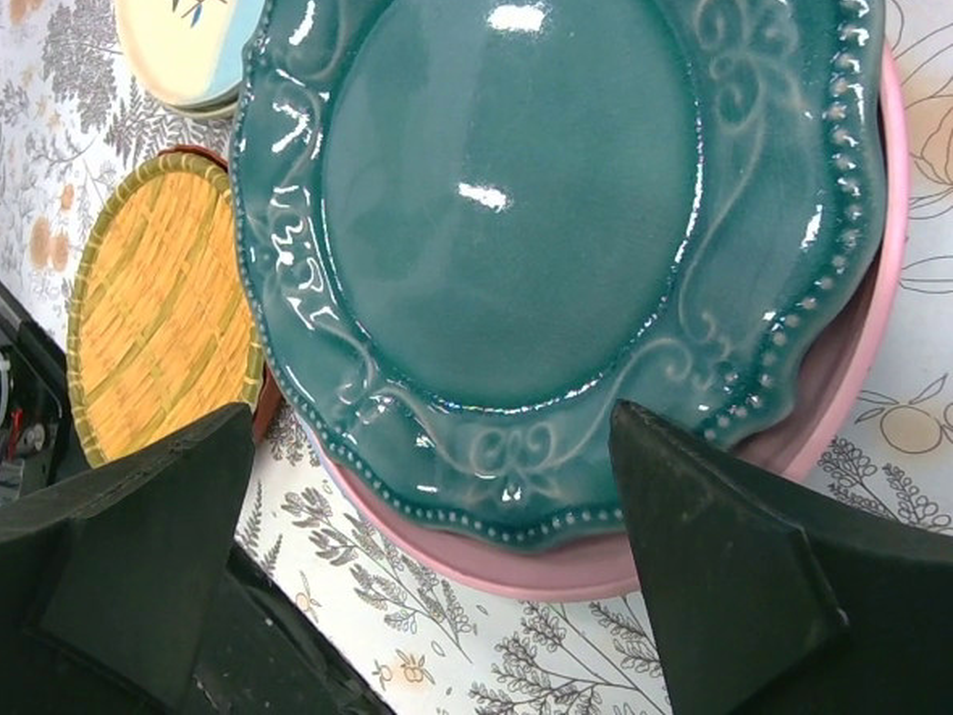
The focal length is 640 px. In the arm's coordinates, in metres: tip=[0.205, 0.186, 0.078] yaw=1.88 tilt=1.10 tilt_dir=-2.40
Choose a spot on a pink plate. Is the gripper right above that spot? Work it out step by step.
Pink plate: at (591, 568)
Where the gripper would land: (522, 410)
Error right in the picture ≈ 0.023 m
Error up in the picture ≈ -0.040 m
Picture right, in the arm's axes = (cos(yaw), sin(yaw)) = (cos(1.88), sin(1.88)) = (-0.304, 0.953)
Picture up, in the arm's axes = (-sin(yaw), cos(yaw)) = (-0.953, -0.304)
Move = error right × picture right + error up × picture up = 0.023 × (-0.304, 0.953) + (-0.040) × (-0.953, -0.304) = (0.031, 0.034) m
New position = tip + move = (0.205, 0.186) + (0.031, 0.034) = (0.236, 0.220) m
Length of the move = √(0.031² + 0.034²) = 0.046 m
Lined up (within 0.02 m)? 0.046 ≥ 0.02, so no
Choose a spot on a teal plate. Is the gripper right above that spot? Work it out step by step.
Teal plate: at (559, 178)
Where the gripper would land: (522, 410)
Error right in the picture ≈ 0.018 m
Error up in the picture ≈ 0.062 m
Picture right, in the arm's axes = (cos(yaw), sin(yaw)) = (cos(1.88), sin(1.88)) = (-0.304, 0.953)
Picture up, in the arm's axes = (-sin(yaw), cos(yaw)) = (-0.953, -0.304)
Move = error right × picture right + error up × picture up = 0.018 × (-0.304, 0.953) + 0.062 × (-0.953, -0.304) = (-0.065, -0.002) m
New position = tip + move = (0.205, 0.186) + (-0.065, -0.002) = (0.140, 0.184) m
Length of the move = √((-0.065)² + (-0.002)²) = 0.065 m
Lined up (within 0.02 m)? 0.065 ≥ 0.02, so no
